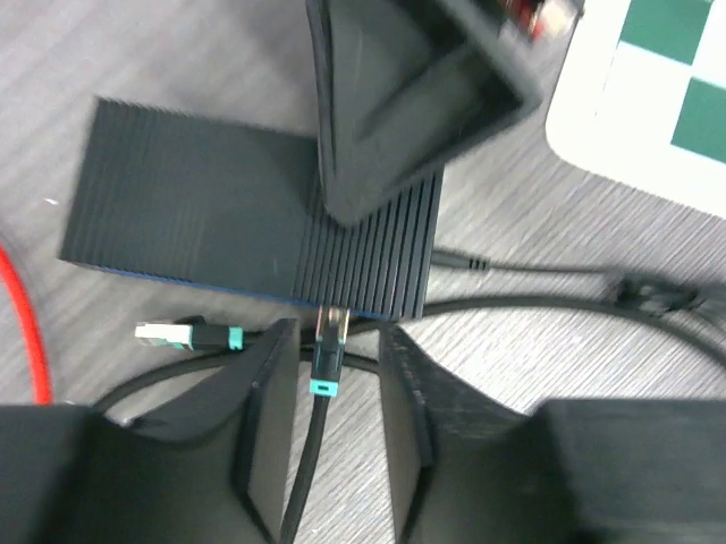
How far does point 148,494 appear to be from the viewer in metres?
0.047

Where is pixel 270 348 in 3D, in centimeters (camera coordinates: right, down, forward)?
(-2.2, 1.8, 11.7)

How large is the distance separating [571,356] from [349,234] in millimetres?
119

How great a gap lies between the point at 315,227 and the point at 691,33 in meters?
0.201

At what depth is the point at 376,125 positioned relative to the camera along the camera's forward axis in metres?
0.148

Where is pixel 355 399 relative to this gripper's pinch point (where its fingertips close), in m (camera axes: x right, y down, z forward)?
(0.005, 0.038, 0.069)

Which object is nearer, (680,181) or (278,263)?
(278,263)

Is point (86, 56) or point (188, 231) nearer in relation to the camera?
point (188, 231)

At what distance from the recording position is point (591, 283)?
0.228 m

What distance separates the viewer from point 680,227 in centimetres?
23.1

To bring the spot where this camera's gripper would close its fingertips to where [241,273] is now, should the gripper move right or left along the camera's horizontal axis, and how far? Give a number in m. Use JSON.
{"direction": "left", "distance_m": 0.037}

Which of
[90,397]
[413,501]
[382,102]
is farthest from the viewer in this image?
[90,397]

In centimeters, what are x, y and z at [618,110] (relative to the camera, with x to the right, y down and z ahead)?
(11.8, -7.5, 23.0)

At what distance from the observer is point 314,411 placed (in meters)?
0.195

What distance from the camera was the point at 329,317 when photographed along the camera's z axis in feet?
0.632

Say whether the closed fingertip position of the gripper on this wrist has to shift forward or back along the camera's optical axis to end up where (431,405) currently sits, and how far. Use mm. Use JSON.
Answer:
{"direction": "back", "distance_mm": 65}

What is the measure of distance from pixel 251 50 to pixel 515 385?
19.3 cm

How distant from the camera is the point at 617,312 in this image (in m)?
0.224

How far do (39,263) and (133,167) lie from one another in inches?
2.75

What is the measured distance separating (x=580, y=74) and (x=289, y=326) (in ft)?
0.602

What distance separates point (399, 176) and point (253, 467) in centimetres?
10.6

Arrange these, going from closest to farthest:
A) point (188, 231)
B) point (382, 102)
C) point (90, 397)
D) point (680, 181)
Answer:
1. point (382, 102)
2. point (188, 231)
3. point (90, 397)
4. point (680, 181)

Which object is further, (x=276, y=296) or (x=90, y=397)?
(x=90, y=397)

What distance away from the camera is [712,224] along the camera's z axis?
9.15 inches

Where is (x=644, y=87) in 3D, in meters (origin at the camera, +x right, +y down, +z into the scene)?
(0.131, -0.086, 0.231)

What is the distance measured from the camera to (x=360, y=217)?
0.566ft

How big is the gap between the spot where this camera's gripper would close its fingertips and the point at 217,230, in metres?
0.068
